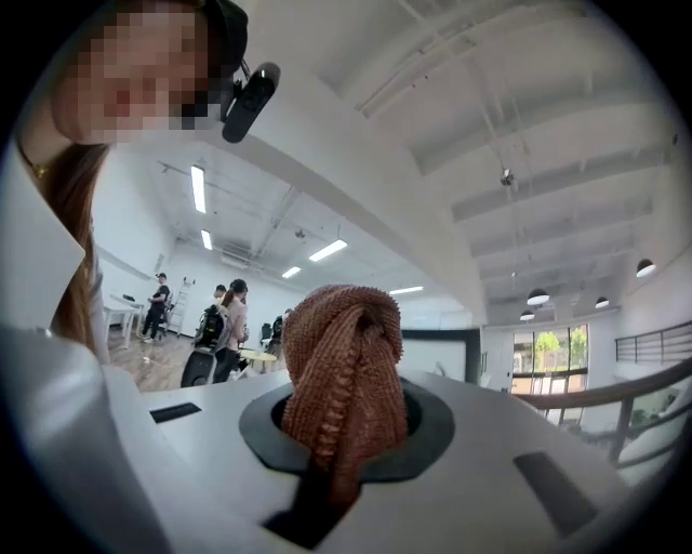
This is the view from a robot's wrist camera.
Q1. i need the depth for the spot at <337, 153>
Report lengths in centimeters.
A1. 112 centimeters

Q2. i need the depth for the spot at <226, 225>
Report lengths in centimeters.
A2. 418 centimeters

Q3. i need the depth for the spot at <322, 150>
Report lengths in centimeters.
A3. 102 centimeters

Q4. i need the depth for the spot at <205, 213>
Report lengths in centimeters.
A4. 363 centimeters

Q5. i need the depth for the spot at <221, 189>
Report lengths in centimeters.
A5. 265 centimeters

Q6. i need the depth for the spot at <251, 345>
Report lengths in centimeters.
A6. 567 centimeters

